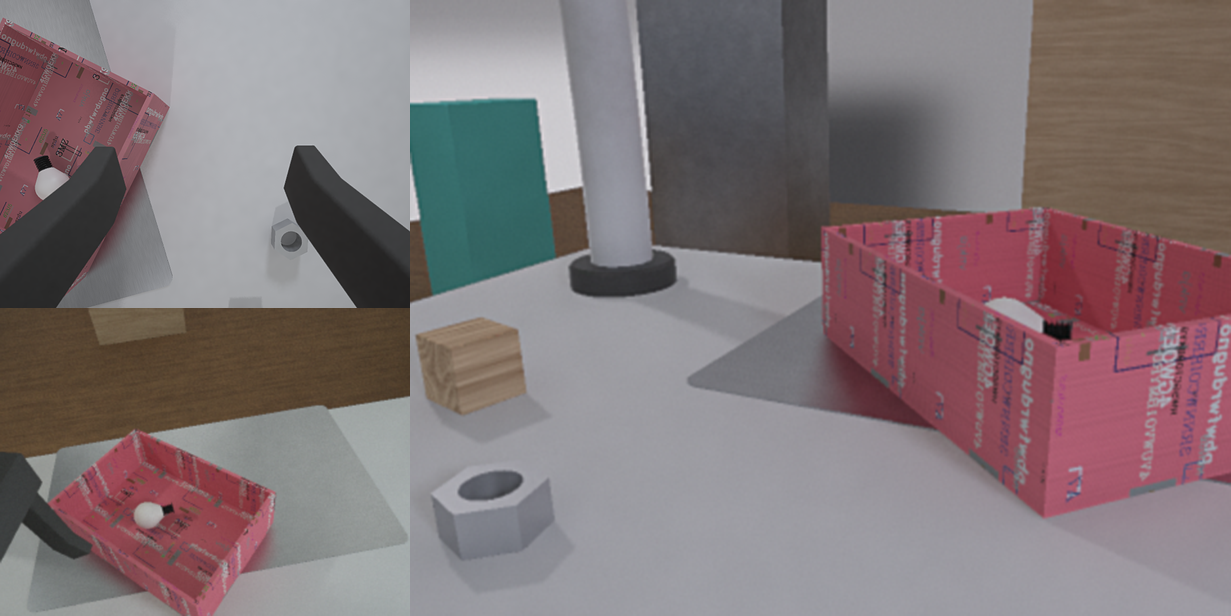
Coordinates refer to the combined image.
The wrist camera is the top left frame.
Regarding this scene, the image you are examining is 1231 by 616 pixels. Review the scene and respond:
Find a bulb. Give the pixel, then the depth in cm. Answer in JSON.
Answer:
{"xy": [48, 177], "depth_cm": 28.6}

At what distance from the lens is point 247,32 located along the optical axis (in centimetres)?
30.7

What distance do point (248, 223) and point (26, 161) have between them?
1.004 ft

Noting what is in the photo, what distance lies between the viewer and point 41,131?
0.321 metres

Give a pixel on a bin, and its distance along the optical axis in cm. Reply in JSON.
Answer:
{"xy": [63, 118], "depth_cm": 31.9}

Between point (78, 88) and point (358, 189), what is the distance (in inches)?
15.01

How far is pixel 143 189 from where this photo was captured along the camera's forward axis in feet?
1.038

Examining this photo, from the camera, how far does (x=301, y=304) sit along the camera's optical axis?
12.06 inches

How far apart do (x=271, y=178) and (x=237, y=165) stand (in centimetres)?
4.7

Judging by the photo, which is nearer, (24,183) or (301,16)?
(301,16)

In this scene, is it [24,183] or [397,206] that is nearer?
[397,206]

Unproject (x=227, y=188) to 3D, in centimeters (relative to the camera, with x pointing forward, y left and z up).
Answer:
(31.0, -2.9, -4.4)

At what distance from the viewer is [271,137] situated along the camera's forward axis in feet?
1.004

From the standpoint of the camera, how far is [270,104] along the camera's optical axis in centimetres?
30.6

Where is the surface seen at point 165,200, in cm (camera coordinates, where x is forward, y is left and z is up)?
(31.6, 5.2, -6.1)

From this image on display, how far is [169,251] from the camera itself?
316 millimetres

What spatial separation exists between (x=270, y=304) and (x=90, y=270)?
0.791ft

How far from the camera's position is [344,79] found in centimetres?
30.0

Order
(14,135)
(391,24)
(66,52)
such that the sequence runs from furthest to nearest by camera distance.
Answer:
(14,135)
(391,24)
(66,52)

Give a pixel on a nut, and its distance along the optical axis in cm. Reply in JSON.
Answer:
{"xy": [293, 248], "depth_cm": 29.5}
